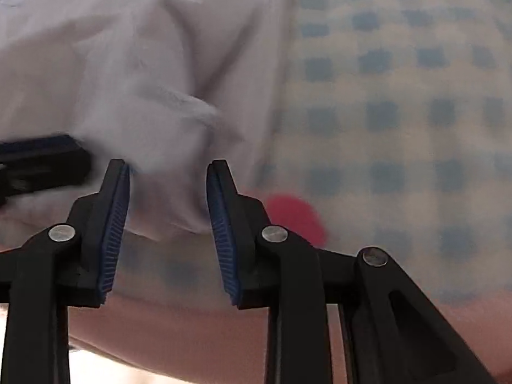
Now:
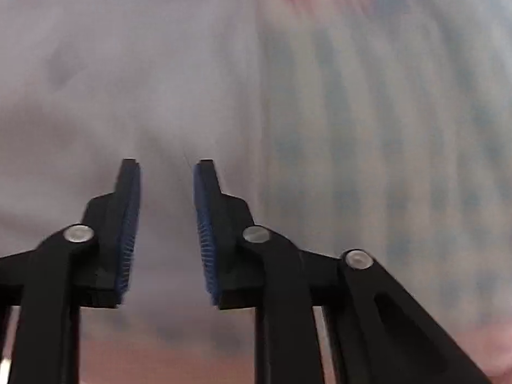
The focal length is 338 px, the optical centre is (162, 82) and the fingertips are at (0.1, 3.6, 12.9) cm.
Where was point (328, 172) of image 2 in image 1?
[362, 115]
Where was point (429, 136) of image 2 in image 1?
[476, 60]
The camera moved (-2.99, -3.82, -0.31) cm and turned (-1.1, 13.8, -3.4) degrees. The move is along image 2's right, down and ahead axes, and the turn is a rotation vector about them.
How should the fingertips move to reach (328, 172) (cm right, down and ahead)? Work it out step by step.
Same point in image 1: (362, 115)
Lens distortion: too large to triangulate
Depth by eye ≈ 15.0 cm
Right of the camera ≈ 8.3 cm
Down from the camera ≈ 4.5 cm
Offset = (right, down, depth) - fingertips = (8.3, 4.5, 15.0) - (0.1, 3.6, 12.9) = (8.2, 0.9, 2.1) cm
Between the fingers? no
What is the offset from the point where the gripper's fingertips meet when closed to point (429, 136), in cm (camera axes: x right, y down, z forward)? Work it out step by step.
Same point in image 1: (476, 60)
Lens distortion: too large to triangulate
Depth by eye ≈ 13.7 cm
Right of the camera ≈ 14.3 cm
Down from the camera ≈ 2.9 cm
Offset = (right, down, depth) - fingertips = (14.3, 2.9, 13.7) - (0.1, 3.6, 12.9) = (14.2, -0.7, 0.8) cm
Between the fingers? no
